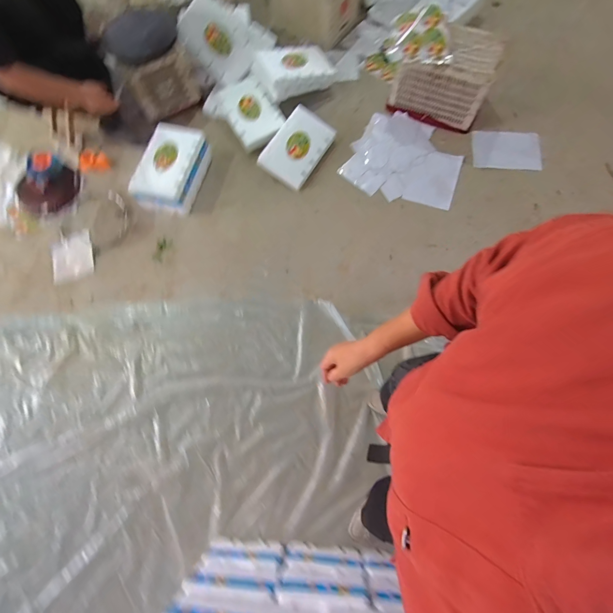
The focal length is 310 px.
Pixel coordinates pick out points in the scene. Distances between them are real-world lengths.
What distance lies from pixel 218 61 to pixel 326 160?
0.719 metres

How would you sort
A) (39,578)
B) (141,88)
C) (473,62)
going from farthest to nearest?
(141,88) > (473,62) > (39,578)

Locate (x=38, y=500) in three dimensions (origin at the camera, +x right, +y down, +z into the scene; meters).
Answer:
(-1.012, 0.733, 1.187)

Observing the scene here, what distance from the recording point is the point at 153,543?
1145mm

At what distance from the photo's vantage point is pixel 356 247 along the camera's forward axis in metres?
1.449

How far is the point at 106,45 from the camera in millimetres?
1405

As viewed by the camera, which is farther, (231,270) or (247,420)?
(231,270)

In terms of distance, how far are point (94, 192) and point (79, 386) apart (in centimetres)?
90.5

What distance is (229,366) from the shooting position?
1317mm

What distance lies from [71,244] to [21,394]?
2.208 feet

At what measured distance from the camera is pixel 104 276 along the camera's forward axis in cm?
147.3

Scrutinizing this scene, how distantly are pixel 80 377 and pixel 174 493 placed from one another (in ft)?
2.034

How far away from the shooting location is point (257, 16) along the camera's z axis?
1.636 metres

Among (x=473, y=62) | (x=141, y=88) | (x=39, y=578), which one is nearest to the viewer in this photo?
(x=39, y=578)

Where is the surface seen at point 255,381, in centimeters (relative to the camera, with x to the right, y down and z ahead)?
(-21.0, 31.0, 129.8)

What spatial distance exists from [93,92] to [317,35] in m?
1.117

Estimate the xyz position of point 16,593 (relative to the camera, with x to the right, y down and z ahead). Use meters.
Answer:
(-1.007, 0.995, 1.091)

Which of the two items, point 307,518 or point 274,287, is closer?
point 307,518

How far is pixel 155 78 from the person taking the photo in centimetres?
148.7

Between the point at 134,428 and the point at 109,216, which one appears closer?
the point at 134,428

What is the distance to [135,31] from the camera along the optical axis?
1341mm

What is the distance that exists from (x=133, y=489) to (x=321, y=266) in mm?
1160

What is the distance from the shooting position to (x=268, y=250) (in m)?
1.434
